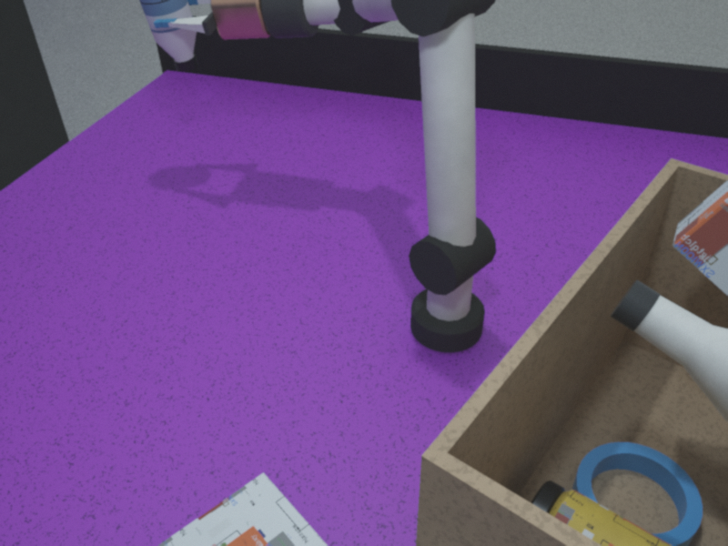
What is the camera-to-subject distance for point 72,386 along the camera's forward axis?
2.268 ft

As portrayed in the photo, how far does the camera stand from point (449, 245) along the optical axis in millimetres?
645

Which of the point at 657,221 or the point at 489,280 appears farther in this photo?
the point at 489,280

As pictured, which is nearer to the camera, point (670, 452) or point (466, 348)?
point (670, 452)

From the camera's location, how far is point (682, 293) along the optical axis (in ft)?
2.137

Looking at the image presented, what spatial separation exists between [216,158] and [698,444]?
0.778 metres

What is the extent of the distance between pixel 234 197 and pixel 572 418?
1.851ft

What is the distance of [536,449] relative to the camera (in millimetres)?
565

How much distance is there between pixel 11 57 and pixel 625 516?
6.387 ft

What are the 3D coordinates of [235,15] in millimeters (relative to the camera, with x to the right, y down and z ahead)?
(-152, -304, 786)

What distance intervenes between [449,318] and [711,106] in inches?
26.09

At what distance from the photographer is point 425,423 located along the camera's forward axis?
64.7 centimetres

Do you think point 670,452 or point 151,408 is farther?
point 151,408

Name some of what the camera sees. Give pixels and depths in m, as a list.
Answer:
- bottle (172,35): 0.841 m

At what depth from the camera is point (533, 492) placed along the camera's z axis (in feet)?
1.915

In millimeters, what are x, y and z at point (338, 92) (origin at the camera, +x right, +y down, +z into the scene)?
(-49, -338, 1246)

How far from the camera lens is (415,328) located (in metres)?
0.724

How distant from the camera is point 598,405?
25.90 inches
